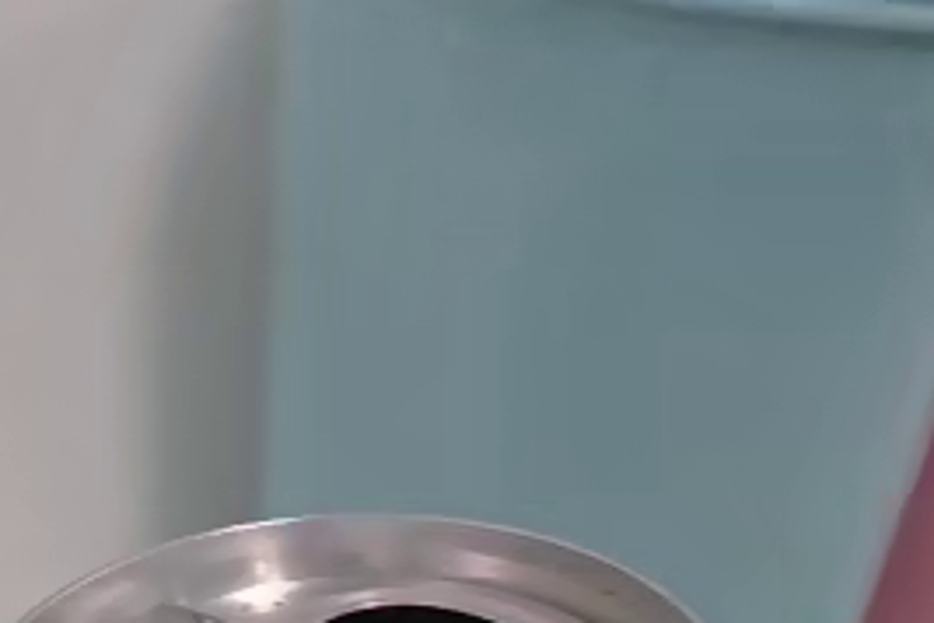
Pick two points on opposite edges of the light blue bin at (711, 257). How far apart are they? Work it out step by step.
True size ≈ 14.1 cm
Edge pixels: (282, 176), (927, 427)
Apparent size = √((927 - 282)² + (427 - 176)²) = 692 px
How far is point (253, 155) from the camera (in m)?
0.349
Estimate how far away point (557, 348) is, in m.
0.247
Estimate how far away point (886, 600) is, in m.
0.394
